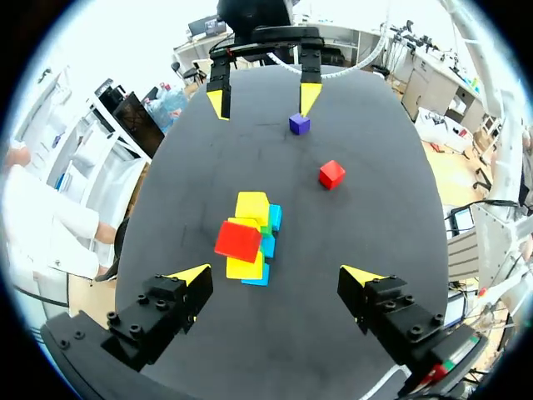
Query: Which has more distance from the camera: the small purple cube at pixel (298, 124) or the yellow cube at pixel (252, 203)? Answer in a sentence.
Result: Of the yellow cube at pixel (252, 203) and the small purple cube at pixel (298, 124), the one with the larger depth is the small purple cube.
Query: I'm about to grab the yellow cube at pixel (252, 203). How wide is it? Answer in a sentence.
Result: Edge to edge, the yellow cube at pixel (252, 203) spans 1.4 inches.
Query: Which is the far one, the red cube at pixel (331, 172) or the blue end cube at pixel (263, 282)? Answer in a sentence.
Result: Out of the red cube at pixel (331, 172) and the blue end cube at pixel (263, 282), the one further from the camera is the red cube.
